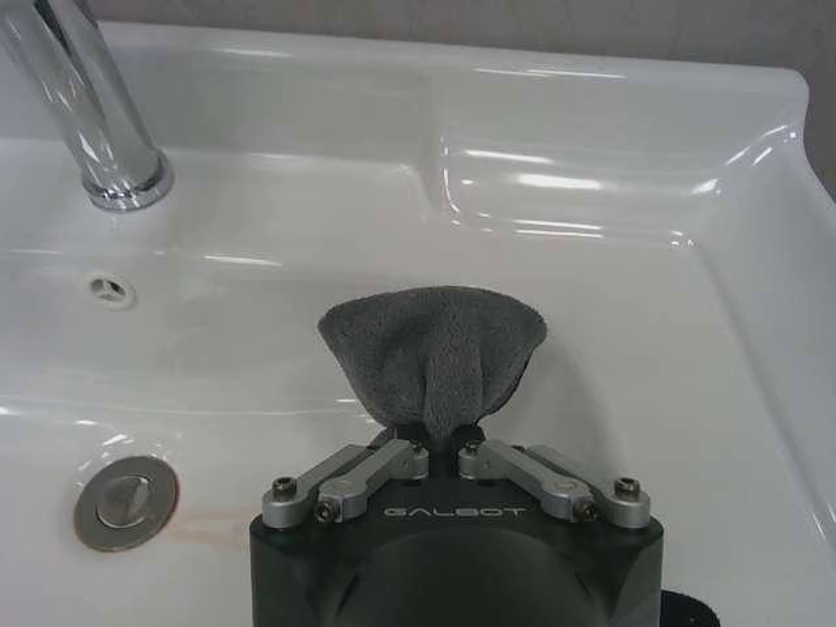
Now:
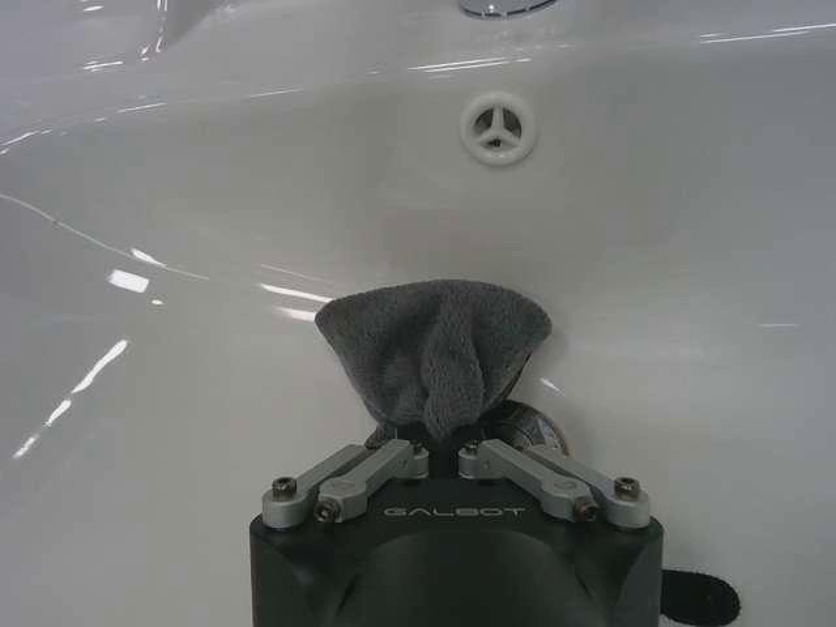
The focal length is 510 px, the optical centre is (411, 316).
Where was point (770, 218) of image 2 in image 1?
[269, 355]
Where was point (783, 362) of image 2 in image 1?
[288, 432]
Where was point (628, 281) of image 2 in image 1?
[202, 386]
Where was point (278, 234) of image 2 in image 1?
out of view
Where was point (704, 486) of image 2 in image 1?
[241, 510]
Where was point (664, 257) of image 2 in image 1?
[220, 373]
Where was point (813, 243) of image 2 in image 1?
[292, 369]
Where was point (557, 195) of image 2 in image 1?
[147, 336]
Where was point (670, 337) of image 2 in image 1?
[230, 419]
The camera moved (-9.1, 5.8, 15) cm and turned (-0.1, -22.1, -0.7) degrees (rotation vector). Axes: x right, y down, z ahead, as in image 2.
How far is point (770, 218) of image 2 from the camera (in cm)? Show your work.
In image 1: (269, 355)
Lens distortion: small
Without the rotation = (269, 355) rotated by (0.1, 22.1, 0.7) degrees = (469, 352)
Disparity in x = 469 − 770 = -301 px
Pixels from centre = 469 − 411 = 58 px
Depth = (focal length × move right − pixels from centre × move ahead) / disparity = (510 × (-9.1) − 58 × 15) / (-301) = (-4641 − 870) / (-301) = -5511 / (-301) = 18.3 cm
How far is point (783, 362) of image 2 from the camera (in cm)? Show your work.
In image 1: (288, 432)
Lens distortion: small
Without the rotation = (288, 432) rotated by (0.1, 22.1, 0.7) degrees = (486, 429)
Disparity in x = 486 − 783 = -297 px
Pixels from centre = 486 − 411 = 75 px
Depth = (focal length × move right − pixels from centre × move ahead) / disparity = (510 × (-9.1) − 75 × 15) / (-297) = (-4641 − 1125) / (-297) = -5766 / (-297) = 19.4 cm
